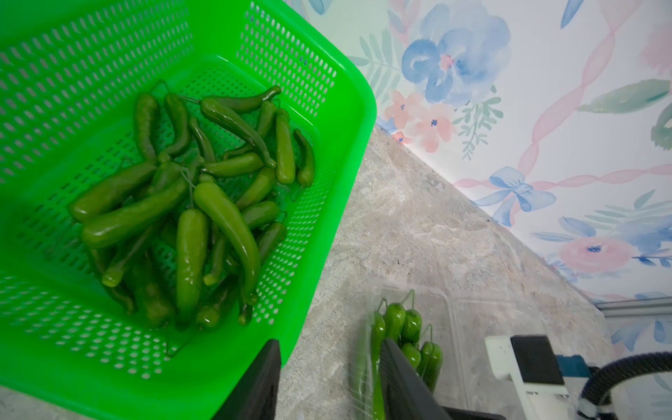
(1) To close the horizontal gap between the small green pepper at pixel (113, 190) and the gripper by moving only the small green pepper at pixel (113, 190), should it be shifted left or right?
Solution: Right
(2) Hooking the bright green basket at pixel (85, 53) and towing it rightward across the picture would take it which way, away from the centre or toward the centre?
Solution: Toward the centre
